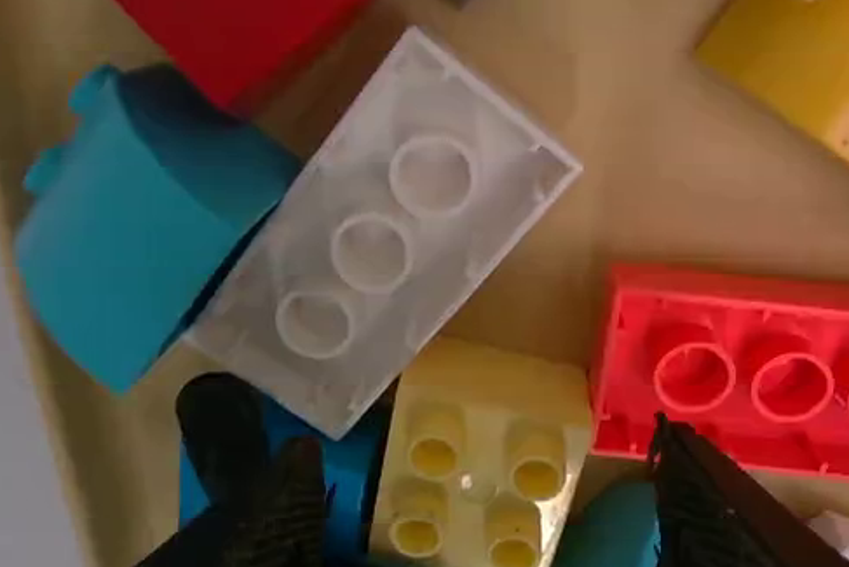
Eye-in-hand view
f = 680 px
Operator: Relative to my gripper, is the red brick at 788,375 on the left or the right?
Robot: The red brick at 788,375? right.
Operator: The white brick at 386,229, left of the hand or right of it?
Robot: Going by the photo, left.
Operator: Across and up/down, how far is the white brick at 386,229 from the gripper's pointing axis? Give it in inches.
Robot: Move 0.6 in to the left and 0.9 in up.
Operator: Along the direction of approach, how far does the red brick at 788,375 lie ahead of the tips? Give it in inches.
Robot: Approx. 0.9 in.
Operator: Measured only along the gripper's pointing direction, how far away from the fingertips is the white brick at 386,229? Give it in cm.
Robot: Around 2.5 cm to go.
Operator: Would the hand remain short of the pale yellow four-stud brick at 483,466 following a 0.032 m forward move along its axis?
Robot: no
